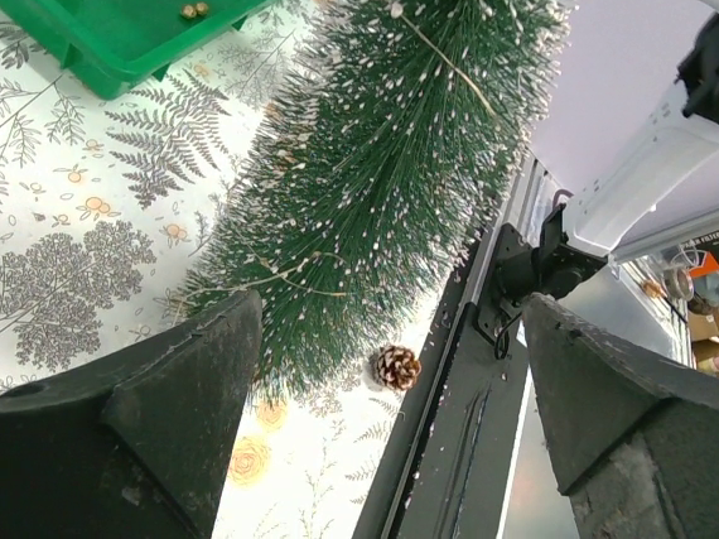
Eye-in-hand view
The off-center distance of the green tray located at x=114, y=28 from the gripper centerline is 253 mm to the left.
Taken left-right from the claw, the brown pine cone located at x=397, y=367 is located 4 mm to the right.
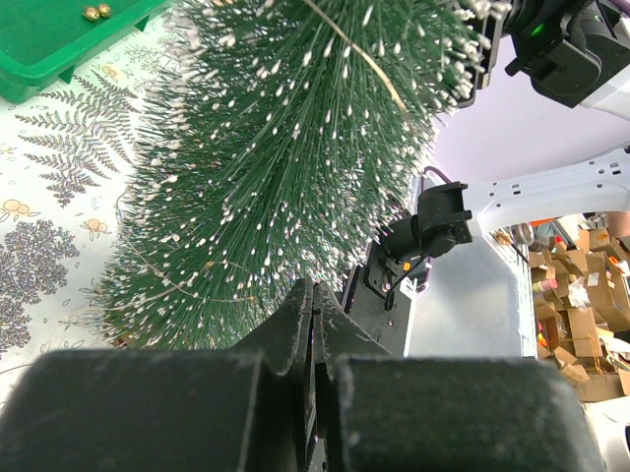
The off-center distance of the green tray located at x=46, y=36 from the gripper centerline is 264 mm to the left.
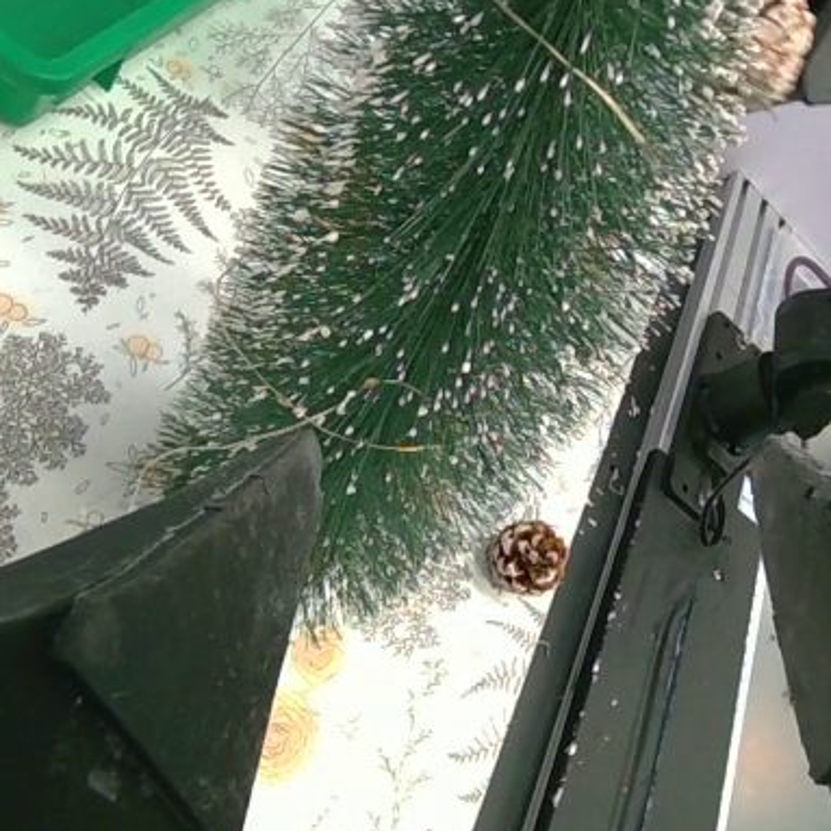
The off-center distance of the green tray located at x=29, y=3 from the gripper centerline is 269 mm to the left.
